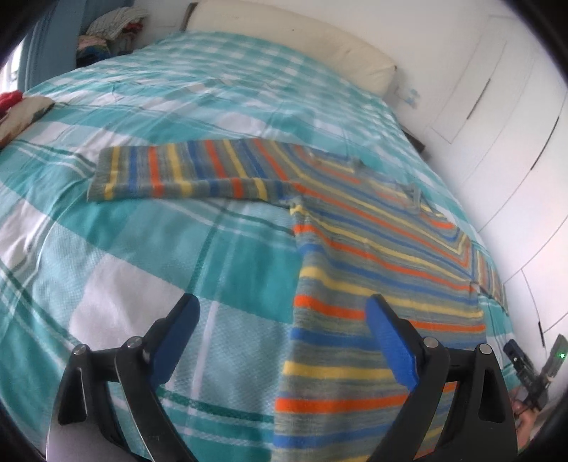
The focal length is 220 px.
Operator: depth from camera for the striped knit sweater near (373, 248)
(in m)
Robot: 0.25 m
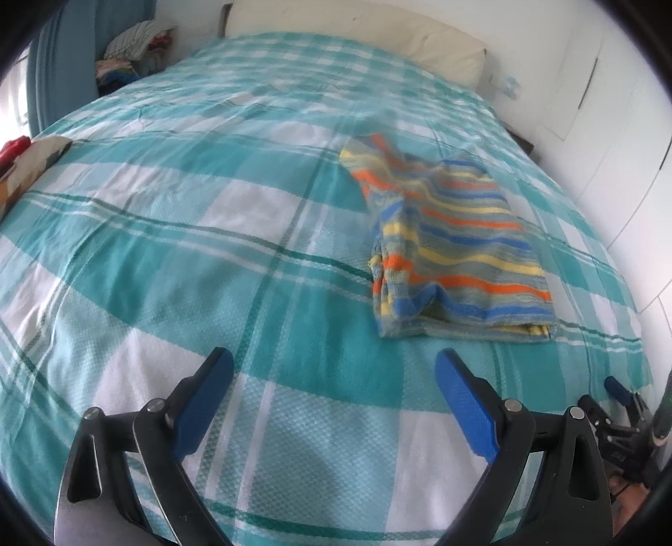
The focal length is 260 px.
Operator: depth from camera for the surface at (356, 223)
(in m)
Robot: 0.22 m
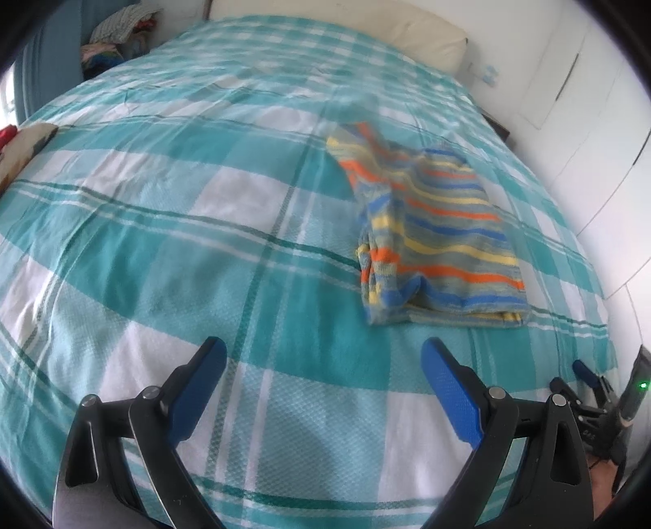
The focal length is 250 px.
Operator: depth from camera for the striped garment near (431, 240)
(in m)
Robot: 0.20 m
